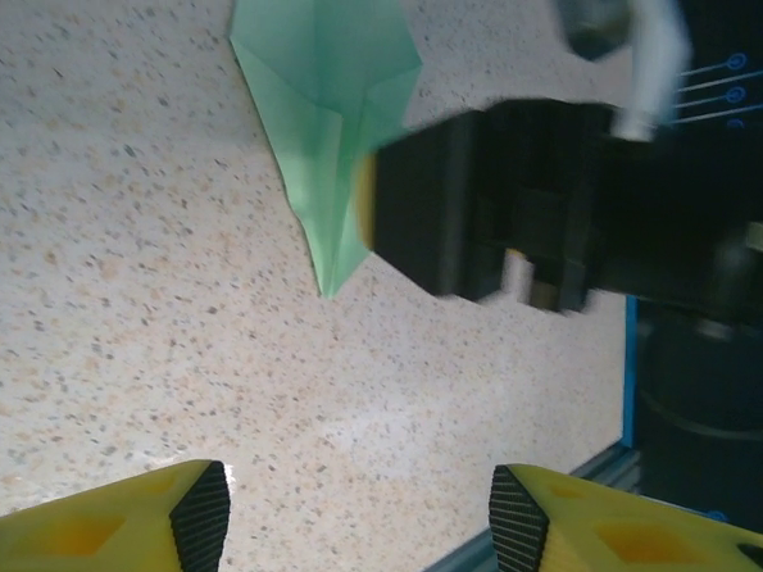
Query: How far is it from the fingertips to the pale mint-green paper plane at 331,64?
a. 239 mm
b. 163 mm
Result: a
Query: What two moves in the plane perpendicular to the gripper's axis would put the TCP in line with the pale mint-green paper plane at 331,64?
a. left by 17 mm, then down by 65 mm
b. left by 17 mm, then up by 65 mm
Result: b
